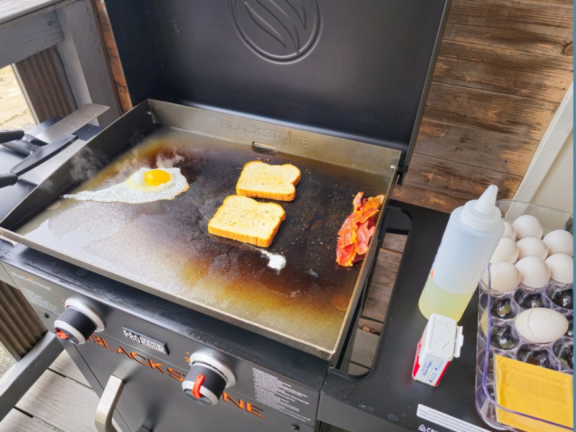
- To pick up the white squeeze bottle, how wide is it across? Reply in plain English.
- Just about 6.5 cm.
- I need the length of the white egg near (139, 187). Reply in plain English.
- close to 22.1 cm
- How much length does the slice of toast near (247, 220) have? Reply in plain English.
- Around 12.3 cm long.
